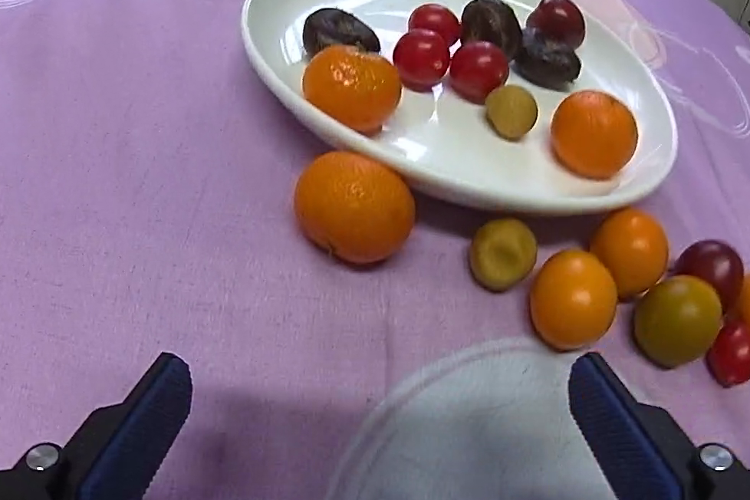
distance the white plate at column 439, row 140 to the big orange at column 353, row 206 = 3 inches
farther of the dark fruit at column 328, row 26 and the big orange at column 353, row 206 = the dark fruit
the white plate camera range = 9 inches
